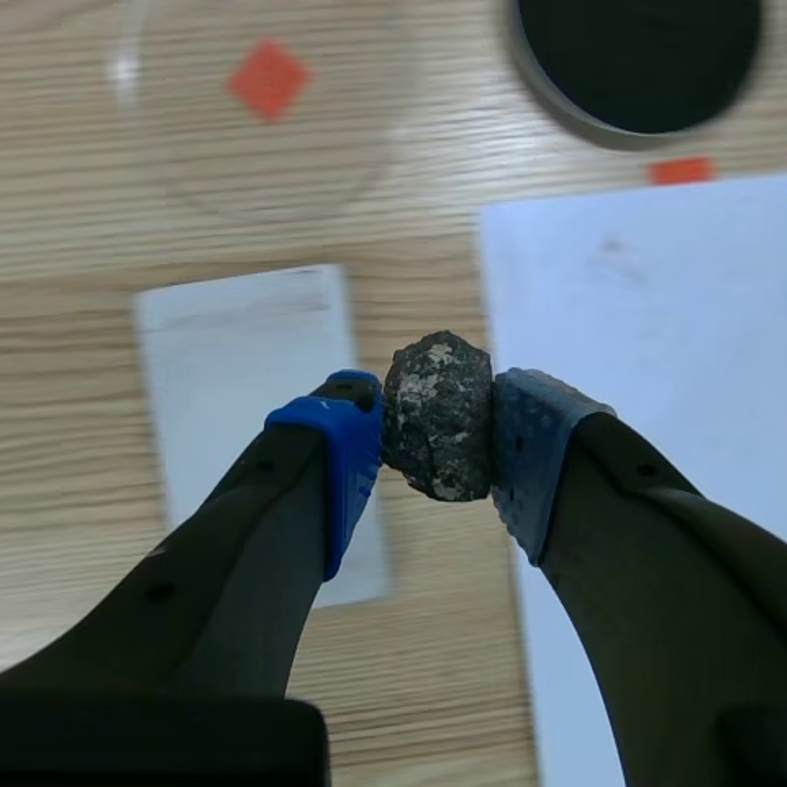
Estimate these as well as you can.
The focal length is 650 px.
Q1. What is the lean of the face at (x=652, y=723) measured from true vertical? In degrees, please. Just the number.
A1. 6

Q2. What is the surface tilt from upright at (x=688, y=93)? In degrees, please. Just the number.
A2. 89

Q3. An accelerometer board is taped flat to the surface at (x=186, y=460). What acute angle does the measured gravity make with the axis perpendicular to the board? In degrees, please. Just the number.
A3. 1

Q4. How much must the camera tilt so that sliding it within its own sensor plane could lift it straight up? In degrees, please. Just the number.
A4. 88

